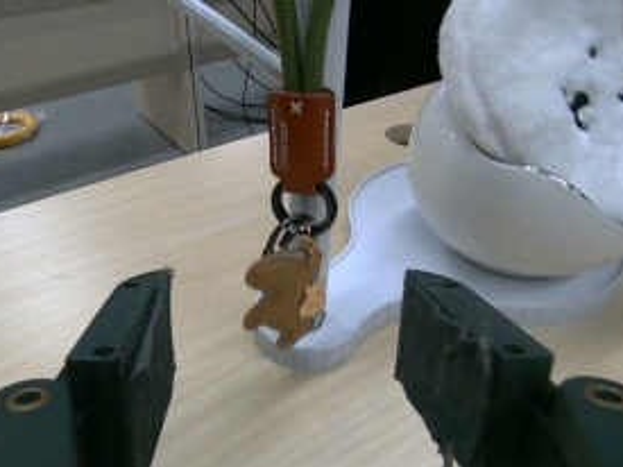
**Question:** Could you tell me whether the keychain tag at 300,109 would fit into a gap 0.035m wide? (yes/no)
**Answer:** Yes.

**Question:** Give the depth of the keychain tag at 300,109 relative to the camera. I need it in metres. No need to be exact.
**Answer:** 0.17m.

